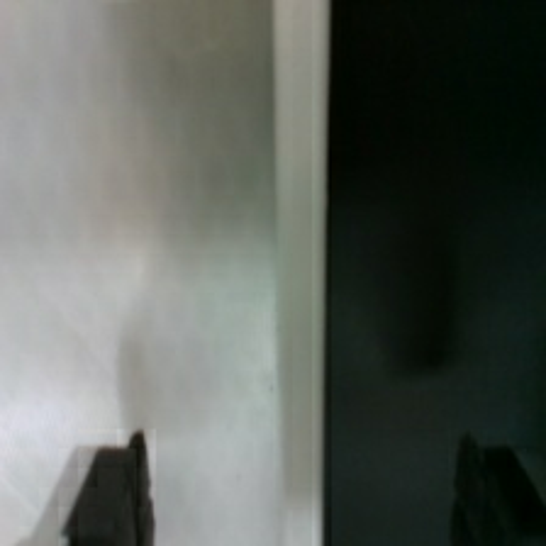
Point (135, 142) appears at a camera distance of 7.8 cm.
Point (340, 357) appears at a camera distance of 8.1 cm.
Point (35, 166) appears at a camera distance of 7.9 cm.
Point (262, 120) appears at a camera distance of 7.8 cm.
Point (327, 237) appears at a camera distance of 7.5 cm.
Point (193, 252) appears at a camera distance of 8.4 cm.
